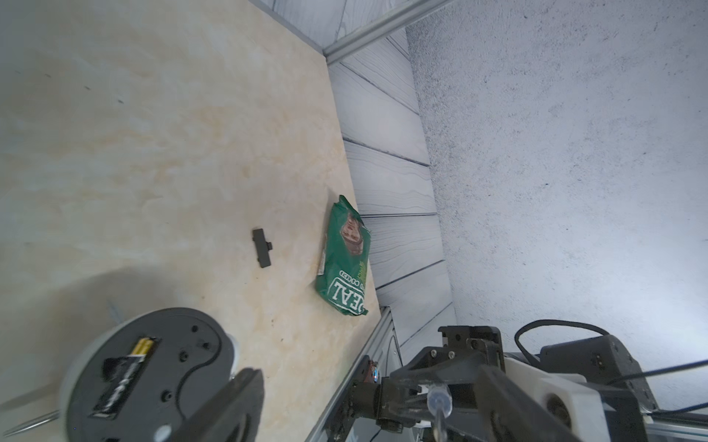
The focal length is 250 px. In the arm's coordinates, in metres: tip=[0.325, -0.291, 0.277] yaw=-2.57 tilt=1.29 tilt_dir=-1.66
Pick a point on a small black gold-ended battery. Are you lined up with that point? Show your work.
Small black gold-ended battery: at (128, 369)
Where the gripper would land if lowered straight down: (104, 359)
Error right in the picture ≈ 0.017 m
Error up in the picture ≈ -0.007 m
Picture right, in the arm's axes = (cos(yaw), sin(yaw)) = (cos(-2.57), sin(-2.57)) = (-0.841, -0.541)
Picture up, in the arm's axes = (-sin(yaw), cos(yaw)) = (0.541, -0.841)
Move = error right × picture right + error up × picture up = 0.017 × (-0.841, -0.541) + (-0.007) × (0.541, -0.841) = (-0.018, -0.003) m
Target = tip + move = (0.325, -0.291) + (-0.018, -0.003) = (0.307, -0.294) m
Length of the move = √((-0.018)² + (-0.003)²) = 0.018 m
Lined up (within 0.02 m)? 0.018 < 0.02, so yes
